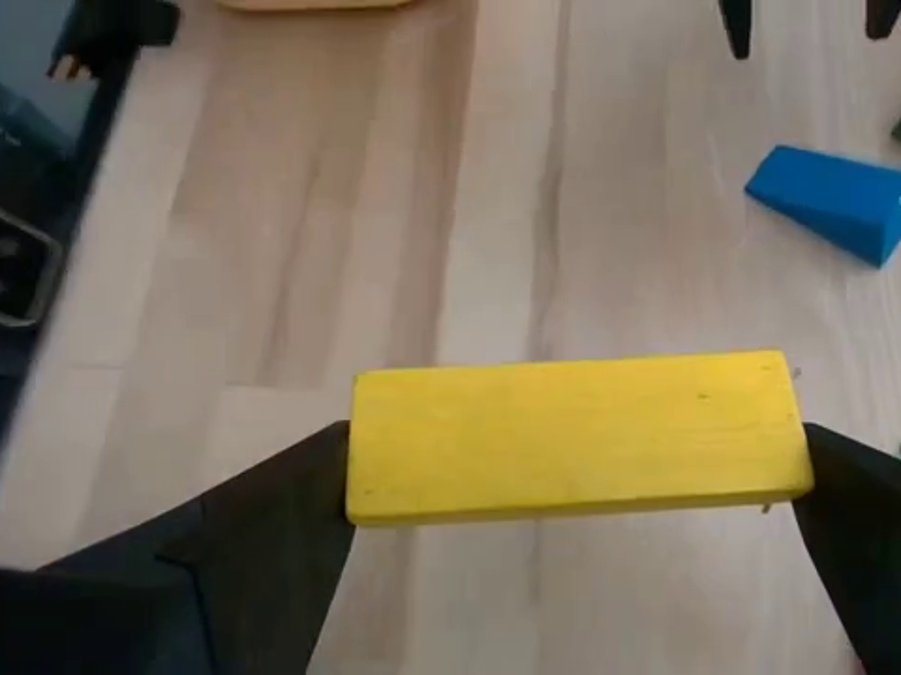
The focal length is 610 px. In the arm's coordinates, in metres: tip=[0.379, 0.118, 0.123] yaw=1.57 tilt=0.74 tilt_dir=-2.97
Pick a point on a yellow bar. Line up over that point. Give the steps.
Yellow bar: pixel (663, 432)
Where the gripper would land: (578, 442)
Gap right in the image ≈ 0.014 m
Gap up in the image ≈ 0.000 m
Image right, in the arm's axes = (cos(yaw), sin(yaw)) = (cos(1.57), sin(1.57)) = (0.001, 1.000)
Image up, in the arm's axes = (-sin(yaw), cos(yaw)) = (-1.000, 0.001)
Move = gap right · image right + gap up · image up = 0.014 · (0.001, 1.000) + 0.000 · (-1.000, 0.001) = (0.000, 0.014) m
Target = tip + move = (0.379, 0.118) + (0.000, 0.014) = (0.379, 0.132) m
Distance to move = √(0.000² + 0.014²) = 0.014 m
Lined up already (within 0.02 m)? 0.014 < 0.02, so yes
